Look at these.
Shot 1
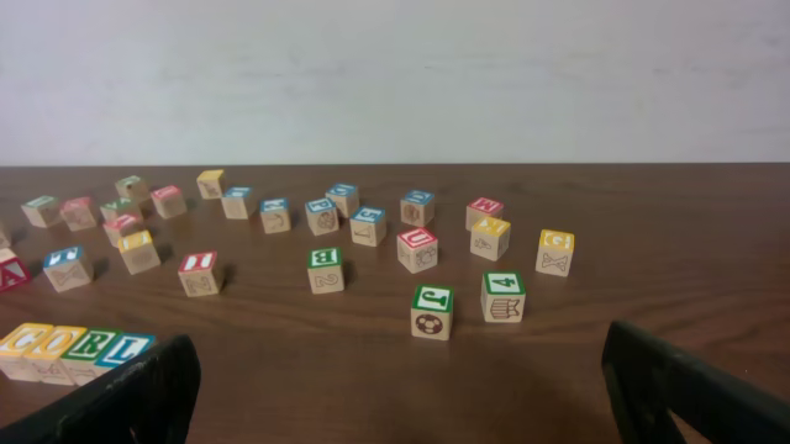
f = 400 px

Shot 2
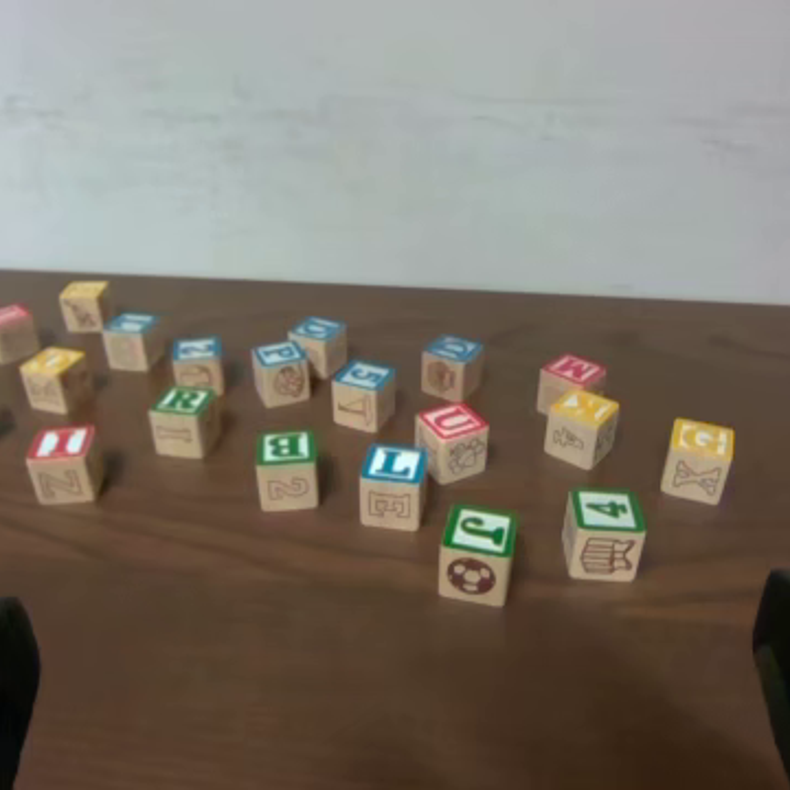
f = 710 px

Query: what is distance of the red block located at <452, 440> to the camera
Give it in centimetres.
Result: 37.9 cm
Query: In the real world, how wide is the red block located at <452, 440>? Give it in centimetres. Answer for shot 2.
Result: 4.0 cm
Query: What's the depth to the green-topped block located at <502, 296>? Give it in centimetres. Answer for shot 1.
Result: 31.7 cm
